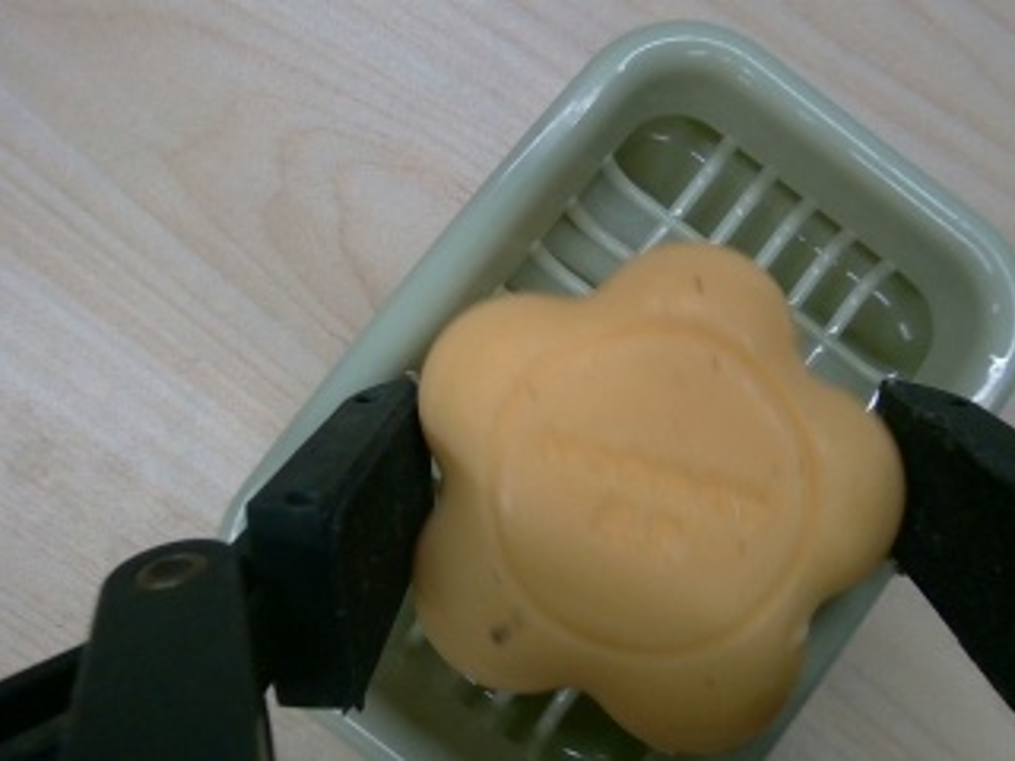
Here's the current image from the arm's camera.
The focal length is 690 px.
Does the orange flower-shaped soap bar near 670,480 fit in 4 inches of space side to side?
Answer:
Yes.
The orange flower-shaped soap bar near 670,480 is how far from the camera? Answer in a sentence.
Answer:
Measured from the camera, the orange flower-shaped soap bar near 670,480 is 2.8 inches away.
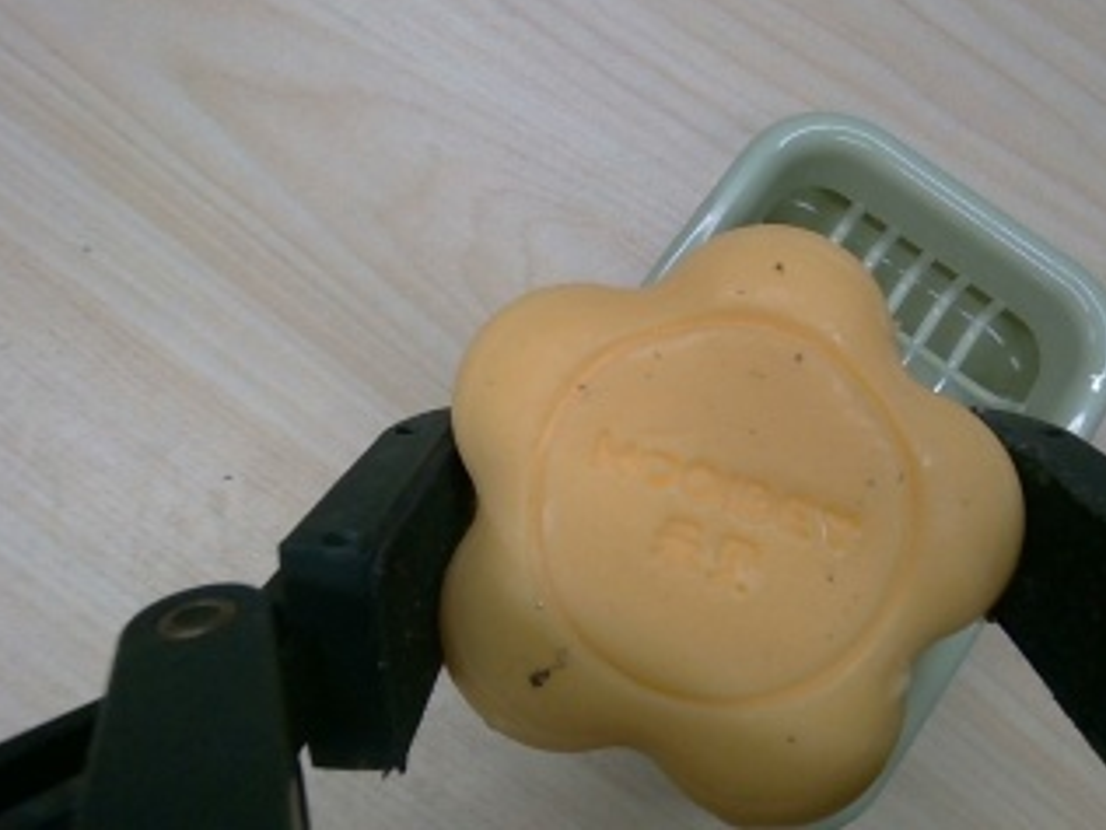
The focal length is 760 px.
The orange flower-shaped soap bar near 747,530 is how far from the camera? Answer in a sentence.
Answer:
Measured from the camera, the orange flower-shaped soap bar near 747,530 is 2.8 inches away.
